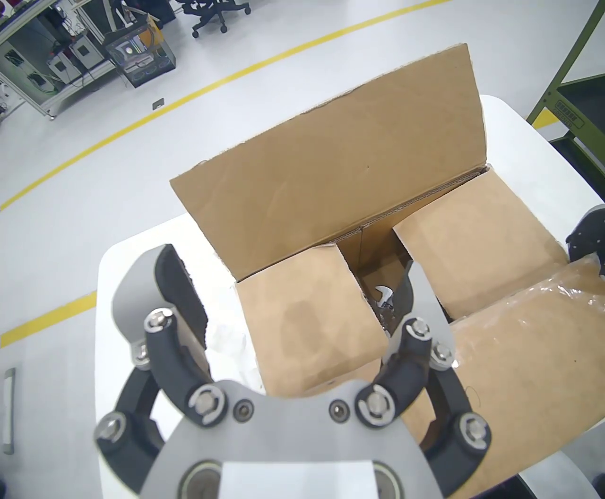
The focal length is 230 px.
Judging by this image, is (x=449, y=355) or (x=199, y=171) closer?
(x=449, y=355)

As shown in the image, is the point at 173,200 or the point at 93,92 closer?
the point at 173,200

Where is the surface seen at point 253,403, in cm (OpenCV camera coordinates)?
(-1.1, 4.1, 6.0)

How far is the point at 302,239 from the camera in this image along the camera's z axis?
24.8 cm

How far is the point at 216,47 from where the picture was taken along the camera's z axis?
6.642 ft

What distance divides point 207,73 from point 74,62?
1.494m

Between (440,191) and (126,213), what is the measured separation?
69.67 inches

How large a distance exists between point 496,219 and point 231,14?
3.351 m

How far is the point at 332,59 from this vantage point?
5.285 ft

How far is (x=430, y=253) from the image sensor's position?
240 millimetres

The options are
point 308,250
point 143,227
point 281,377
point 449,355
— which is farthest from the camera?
point 143,227

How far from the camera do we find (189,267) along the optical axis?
468 millimetres

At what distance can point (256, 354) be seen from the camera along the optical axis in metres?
0.214

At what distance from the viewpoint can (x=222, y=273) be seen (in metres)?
0.446

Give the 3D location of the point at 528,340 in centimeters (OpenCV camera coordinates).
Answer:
(19.5, 7.5, 17.4)

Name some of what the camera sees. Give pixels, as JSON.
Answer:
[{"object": "metal-framed bench", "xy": [33, 70]}]

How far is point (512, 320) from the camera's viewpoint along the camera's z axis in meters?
0.183

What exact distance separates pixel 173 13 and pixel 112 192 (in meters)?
2.661
